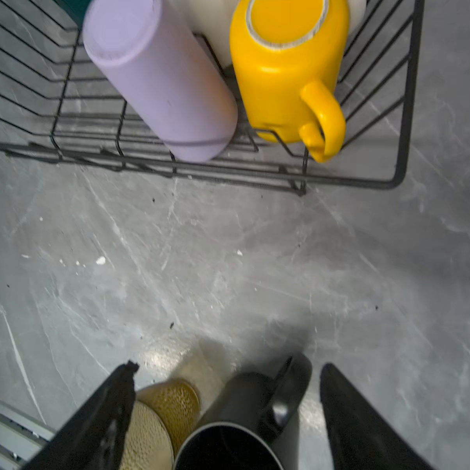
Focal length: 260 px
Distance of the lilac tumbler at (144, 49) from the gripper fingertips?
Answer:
17.0 centimetres
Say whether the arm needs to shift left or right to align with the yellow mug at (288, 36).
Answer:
Right
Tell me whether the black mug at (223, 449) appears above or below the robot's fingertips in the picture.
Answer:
Below
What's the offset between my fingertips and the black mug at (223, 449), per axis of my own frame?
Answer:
Right by 0.1 centimetres, down by 19.2 centimetres and forward by 6.8 centimetres
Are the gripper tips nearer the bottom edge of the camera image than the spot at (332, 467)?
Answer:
No
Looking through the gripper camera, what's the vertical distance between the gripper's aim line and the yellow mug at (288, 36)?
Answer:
Up by 11.3 centimetres
